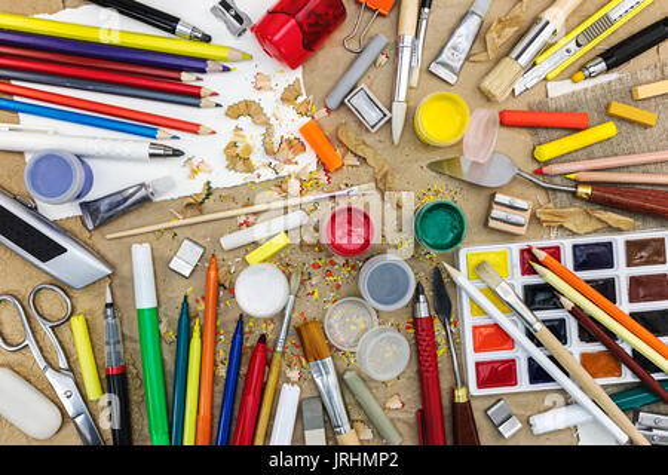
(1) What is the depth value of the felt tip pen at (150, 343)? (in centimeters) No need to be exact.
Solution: ~37 cm.
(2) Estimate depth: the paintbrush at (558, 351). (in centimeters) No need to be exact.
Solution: ~37 cm.
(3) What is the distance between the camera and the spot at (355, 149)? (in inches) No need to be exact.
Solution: ~15 in.
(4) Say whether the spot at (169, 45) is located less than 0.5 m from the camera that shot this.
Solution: Yes.
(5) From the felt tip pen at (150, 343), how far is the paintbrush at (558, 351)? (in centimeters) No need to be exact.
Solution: ~24 cm.
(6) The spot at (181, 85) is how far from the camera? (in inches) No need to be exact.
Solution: ~15 in.
